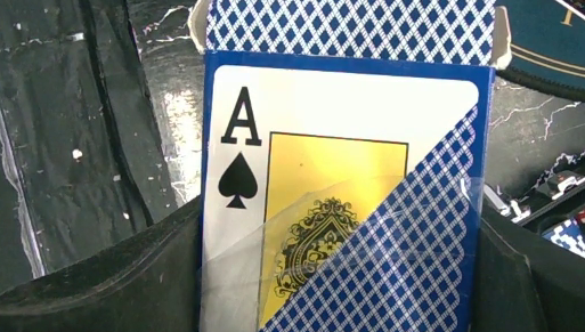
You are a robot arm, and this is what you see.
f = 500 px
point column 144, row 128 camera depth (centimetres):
34.6
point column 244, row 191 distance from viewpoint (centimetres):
11.4
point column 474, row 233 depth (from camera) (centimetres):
10.5
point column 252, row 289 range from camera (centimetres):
11.4
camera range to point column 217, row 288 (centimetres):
11.6
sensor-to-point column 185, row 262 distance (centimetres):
11.0
